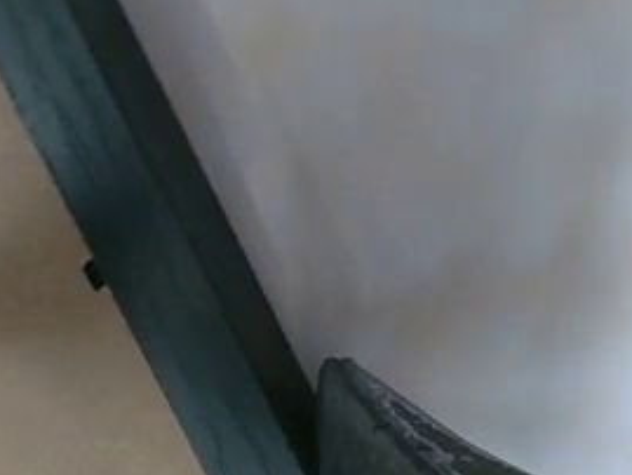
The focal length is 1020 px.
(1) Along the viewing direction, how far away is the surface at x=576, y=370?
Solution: 14.9 centimeters
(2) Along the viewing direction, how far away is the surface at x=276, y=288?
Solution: 15.4 centimeters
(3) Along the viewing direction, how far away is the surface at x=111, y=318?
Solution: 16.2 centimeters
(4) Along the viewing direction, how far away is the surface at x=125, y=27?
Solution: 14.6 centimeters
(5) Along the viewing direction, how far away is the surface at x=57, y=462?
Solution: 17.4 centimeters
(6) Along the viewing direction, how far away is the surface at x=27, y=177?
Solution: 15.8 centimeters
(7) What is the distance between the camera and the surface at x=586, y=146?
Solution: 13.8 centimeters
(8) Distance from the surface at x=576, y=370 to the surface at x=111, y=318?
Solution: 6.9 centimeters
